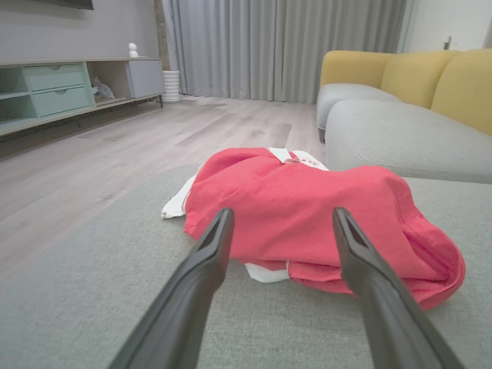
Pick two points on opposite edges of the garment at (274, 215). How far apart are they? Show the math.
Physical size: about 32.5 cm
Endpoints: (171, 198), (455, 245)
Size in pixels = sqrt((455 - 171)^2 + (245 - 198)^2) = 288 px
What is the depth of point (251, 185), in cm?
19.7
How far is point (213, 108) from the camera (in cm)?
276.8
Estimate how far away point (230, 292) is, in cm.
20.7
